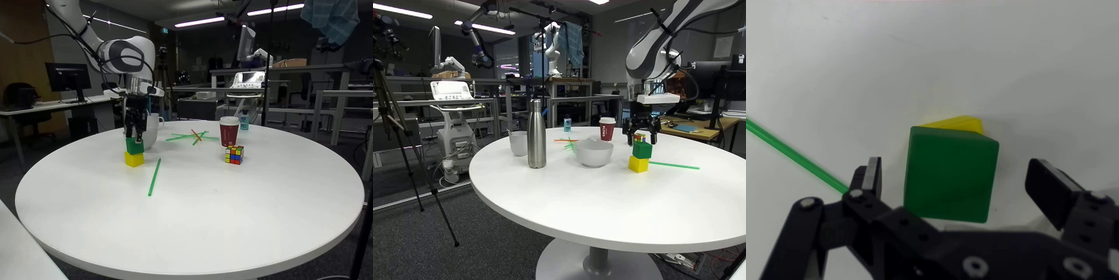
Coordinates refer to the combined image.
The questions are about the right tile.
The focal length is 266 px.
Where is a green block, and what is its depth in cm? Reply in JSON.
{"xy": [950, 175], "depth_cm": 18.0}
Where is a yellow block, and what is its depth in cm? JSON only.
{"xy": [956, 124], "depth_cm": 21.5}
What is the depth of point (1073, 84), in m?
0.241
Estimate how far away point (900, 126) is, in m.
0.250
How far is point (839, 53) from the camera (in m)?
0.241
